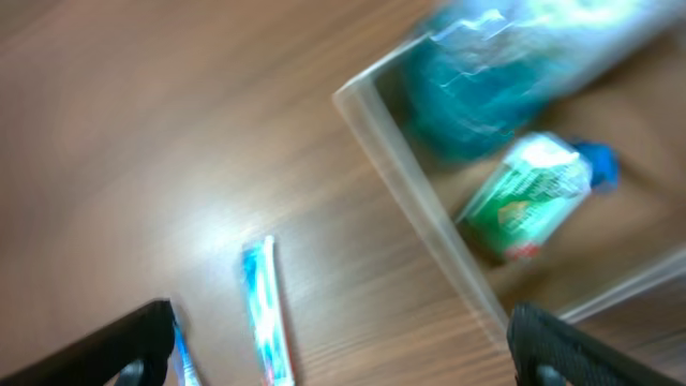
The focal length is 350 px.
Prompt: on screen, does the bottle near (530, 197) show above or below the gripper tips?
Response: above

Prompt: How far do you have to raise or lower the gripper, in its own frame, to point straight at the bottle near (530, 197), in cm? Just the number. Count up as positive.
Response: -4.5

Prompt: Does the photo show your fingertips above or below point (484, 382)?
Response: above

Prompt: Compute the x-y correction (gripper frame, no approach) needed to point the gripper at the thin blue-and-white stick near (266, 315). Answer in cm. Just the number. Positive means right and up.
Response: [-7.1, -17.0]

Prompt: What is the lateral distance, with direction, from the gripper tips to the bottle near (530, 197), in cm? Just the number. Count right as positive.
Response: +14.0

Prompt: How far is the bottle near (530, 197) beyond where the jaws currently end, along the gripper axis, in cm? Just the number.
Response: 16.1

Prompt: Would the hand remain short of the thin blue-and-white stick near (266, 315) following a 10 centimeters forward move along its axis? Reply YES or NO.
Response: YES

